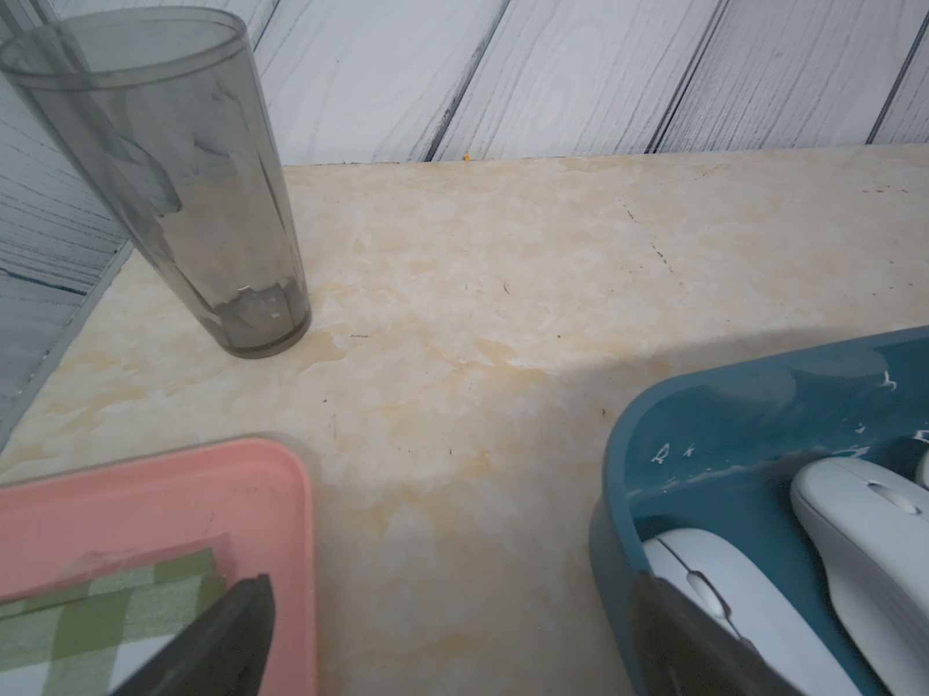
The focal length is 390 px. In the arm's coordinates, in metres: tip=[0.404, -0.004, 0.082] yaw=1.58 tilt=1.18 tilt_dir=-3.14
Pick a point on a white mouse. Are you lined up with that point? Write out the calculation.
White mouse: pixel (691, 557)
Going straight down, the gripper lands at: (436, 632)
Gap right in the picture ≈ 0.093 m
Gap up in the picture ≈ 0.018 m
Picture right, in the arm's axes = (cos(yaw), sin(yaw)) = (cos(1.58), sin(1.58)) = (-0.009, 1.000)
Picture up, in the arm's axes = (-sin(yaw), cos(yaw)) = (-1.000, -0.009)
Move = gap right * picture right + gap up * picture up = 0.093 * (-0.009, 1.000) + 0.018 * (-1.000, -0.009) = (-0.019, 0.093) m
Goal = tip + move = (0.404, -0.004) + (-0.019, 0.093) = (0.385, 0.089) m
Length of the move = sqrt((-0.019)^2 + 0.093^2) = 0.095 m
Lined up (within 0.02 m)? 0.095 >= 0.02, so no
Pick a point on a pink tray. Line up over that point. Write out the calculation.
Pink tray: pixel (10, 542)
Going straight down, the gripper lands at: (436, 632)
Gap right in the picture ≈ -0.183 m
Gap up in the picture ≈ 0.031 m
Picture right, in the arm's axes = (cos(yaw), sin(yaw)) = (cos(1.58), sin(1.58)) = (-0.009, 1.000)
Picture up, in the arm's axes = (-sin(yaw), cos(yaw)) = (-1.000, -0.009)
Move = gap right * picture right + gap up * picture up = -0.183 * (-0.009, 1.000) + 0.031 * (-1.000, -0.009) = (-0.029, -0.183) m
Goal = tip + move = (0.404, -0.004) + (-0.029, -0.183) = (0.375, -0.187) m
Length of the move = sqrt((-0.029)^2 + (-0.183)^2) = 0.185 m
Lined up already (within 0.02 m)? 0.185 >= 0.02, so no
